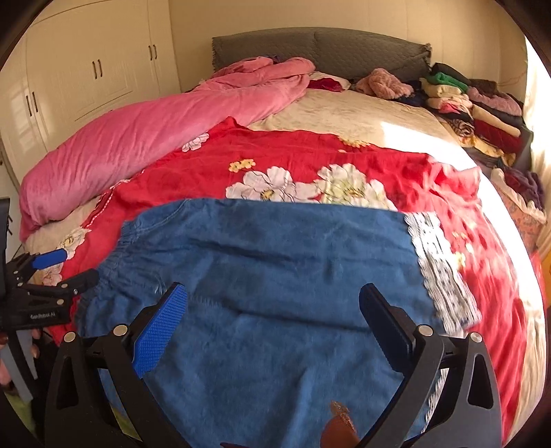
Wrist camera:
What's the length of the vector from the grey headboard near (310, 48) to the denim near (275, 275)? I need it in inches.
80.4 in.
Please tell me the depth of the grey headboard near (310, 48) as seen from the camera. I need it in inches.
54.1 in.
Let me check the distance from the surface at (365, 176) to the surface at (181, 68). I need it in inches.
116.0 in.
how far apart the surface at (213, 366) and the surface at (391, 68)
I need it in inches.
82.1 in.
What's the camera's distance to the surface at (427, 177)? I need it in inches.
13.8 in.
